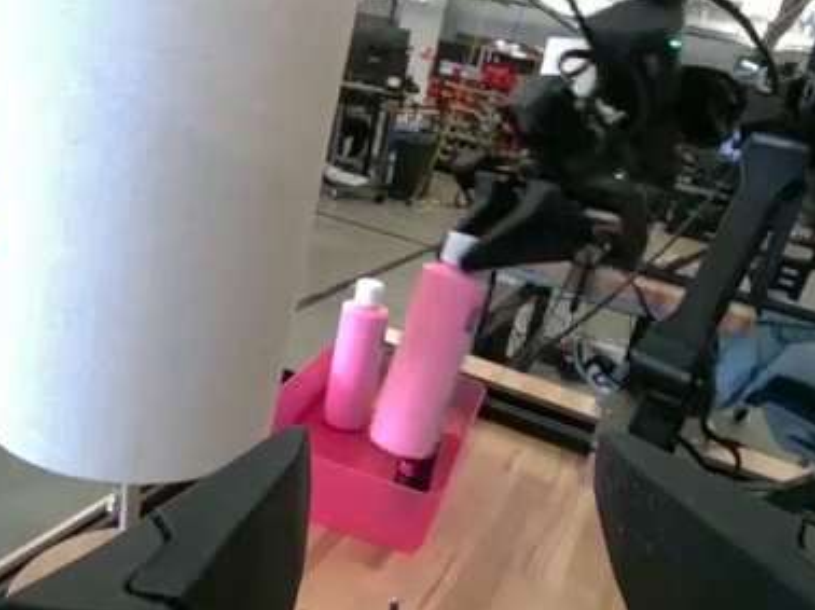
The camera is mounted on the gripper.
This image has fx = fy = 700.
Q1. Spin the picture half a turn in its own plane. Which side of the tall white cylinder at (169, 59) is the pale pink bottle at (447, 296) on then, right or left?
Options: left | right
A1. left

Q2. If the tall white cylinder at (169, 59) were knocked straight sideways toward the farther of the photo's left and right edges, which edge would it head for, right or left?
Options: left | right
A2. right

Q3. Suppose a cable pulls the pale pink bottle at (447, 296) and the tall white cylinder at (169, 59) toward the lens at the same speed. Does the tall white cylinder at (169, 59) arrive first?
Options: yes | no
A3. yes

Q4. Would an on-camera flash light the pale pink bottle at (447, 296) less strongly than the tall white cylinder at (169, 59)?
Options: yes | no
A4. yes

